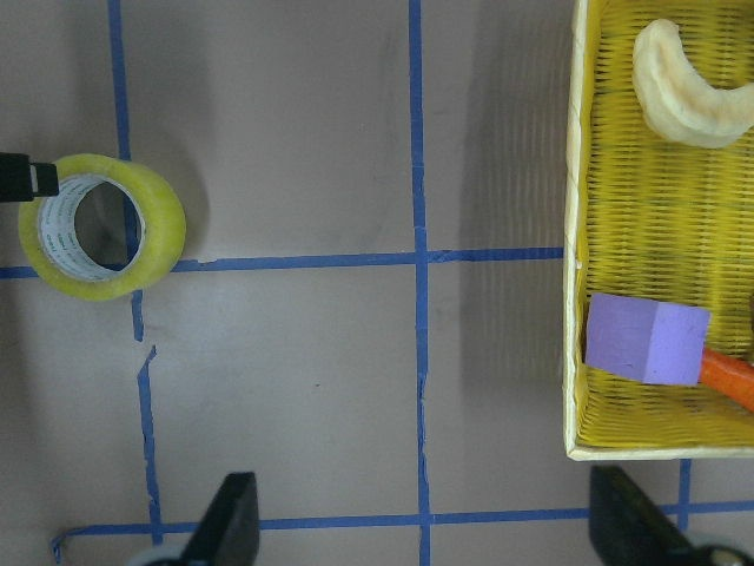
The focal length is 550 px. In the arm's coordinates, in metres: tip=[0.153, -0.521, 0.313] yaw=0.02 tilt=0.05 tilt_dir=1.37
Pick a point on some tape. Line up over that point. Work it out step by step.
Tape: pixel (55, 254)
Going straight down, the gripper lands at: (391, 326)
Offset right in the picture: about -0.260 m
Offset up in the picture: about 0.069 m
Picture right, in the arm's axes = (cos(yaw), sin(yaw)) = (cos(0.02), sin(0.02)) = (1.000, 0.020)
Picture up, in the arm's axes = (-sin(yaw), cos(yaw)) = (-0.020, 1.000)
Move = offset right * picture right + offset up * picture up = -0.260 * (1.000, 0.020) + 0.069 * (-0.020, 1.000) = (-0.261, 0.064) m
New position = tip + move = (0.153, -0.521) + (-0.261, 0.064) = (-0.108, -0.457) m
Distance to move = sqrt((-0.261)^2 + 0.064^2) = 0.269 m
Lined up already (within 0.02 m)? 0.269 >= 0.02, so no
